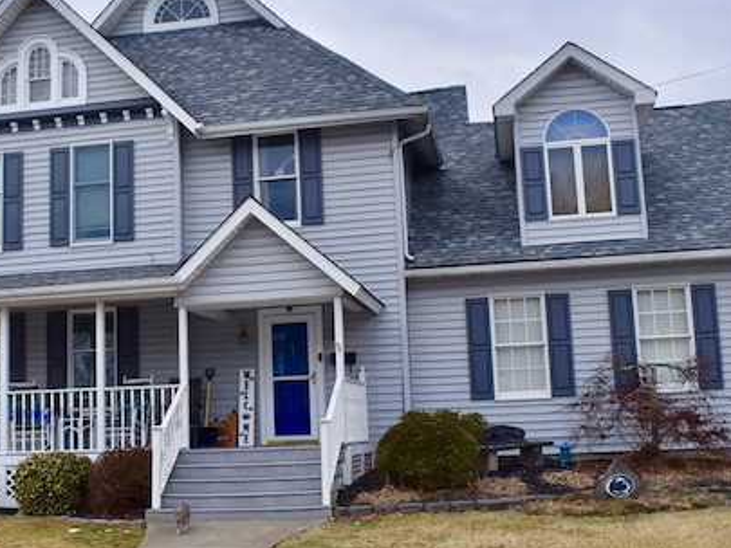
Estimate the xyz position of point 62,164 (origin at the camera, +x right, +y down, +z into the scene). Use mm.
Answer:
(-5291, -1908, 18671)

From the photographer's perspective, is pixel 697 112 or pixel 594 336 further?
pixel 697 112

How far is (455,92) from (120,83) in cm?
821

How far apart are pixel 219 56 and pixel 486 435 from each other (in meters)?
8.83

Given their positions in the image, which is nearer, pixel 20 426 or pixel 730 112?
pixel 20 426

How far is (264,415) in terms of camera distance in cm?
1796

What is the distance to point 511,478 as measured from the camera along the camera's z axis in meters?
15.5

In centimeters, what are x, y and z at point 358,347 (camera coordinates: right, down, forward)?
(-12, 121, 1804)

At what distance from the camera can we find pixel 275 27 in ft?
68.2

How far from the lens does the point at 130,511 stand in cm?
1510

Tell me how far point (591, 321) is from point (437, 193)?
3.93 m

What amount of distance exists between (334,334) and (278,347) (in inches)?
59.5

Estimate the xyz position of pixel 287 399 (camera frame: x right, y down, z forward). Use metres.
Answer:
(-1.29, 2.08, 18.02)

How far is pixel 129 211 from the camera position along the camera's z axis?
60.2 feet

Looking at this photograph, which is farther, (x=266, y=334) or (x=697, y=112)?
(x=697, y=112)

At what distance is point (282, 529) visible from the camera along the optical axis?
1350cm

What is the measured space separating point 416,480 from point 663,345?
5.51 metres

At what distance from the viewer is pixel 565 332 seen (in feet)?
59.4

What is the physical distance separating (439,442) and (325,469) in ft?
5.25

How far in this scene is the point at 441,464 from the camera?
47.9 ft

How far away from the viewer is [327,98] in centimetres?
1852
